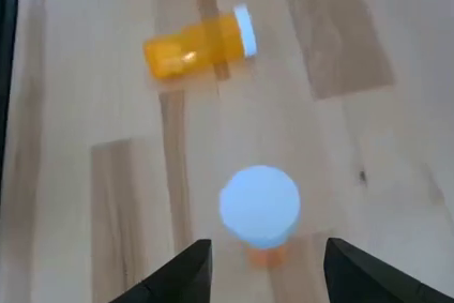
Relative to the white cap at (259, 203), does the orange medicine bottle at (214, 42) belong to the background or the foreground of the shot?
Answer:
the background
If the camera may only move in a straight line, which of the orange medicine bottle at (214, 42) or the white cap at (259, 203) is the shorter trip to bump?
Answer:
the white cap
